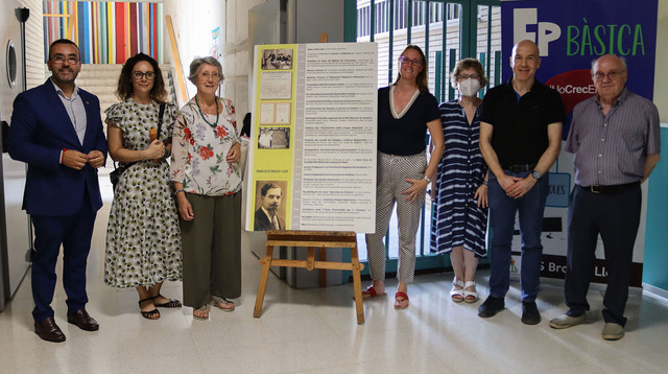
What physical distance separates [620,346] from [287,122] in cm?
214

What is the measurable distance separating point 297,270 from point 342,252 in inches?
14.2

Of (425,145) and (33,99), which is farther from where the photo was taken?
(425,145)

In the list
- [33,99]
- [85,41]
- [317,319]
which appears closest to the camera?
[33,99]

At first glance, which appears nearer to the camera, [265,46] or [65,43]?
[65,43]

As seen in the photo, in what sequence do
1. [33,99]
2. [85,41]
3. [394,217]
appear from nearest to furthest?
[33,99]
[394,217]
[85,41]

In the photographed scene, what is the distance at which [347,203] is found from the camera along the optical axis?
3451 mm

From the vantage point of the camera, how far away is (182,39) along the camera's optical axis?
9992mm

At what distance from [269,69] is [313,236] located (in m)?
1.00

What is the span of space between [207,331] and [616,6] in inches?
121

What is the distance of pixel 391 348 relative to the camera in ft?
10.2

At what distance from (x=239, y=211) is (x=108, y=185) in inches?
244

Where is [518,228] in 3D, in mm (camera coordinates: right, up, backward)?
(1270, -284, -4234)

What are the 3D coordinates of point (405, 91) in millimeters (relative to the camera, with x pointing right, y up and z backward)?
(422, 564, -3625)

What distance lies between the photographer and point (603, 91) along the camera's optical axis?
3.21 meters

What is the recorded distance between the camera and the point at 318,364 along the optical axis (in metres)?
2.91

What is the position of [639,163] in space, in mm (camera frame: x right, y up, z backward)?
(1586, 122, -3191)

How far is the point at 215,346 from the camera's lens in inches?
123

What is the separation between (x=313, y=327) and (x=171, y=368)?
2.77 ft

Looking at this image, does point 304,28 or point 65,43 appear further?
point 304,28

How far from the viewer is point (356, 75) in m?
3.50

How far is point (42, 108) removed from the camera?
118 inches

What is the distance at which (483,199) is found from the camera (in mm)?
3713
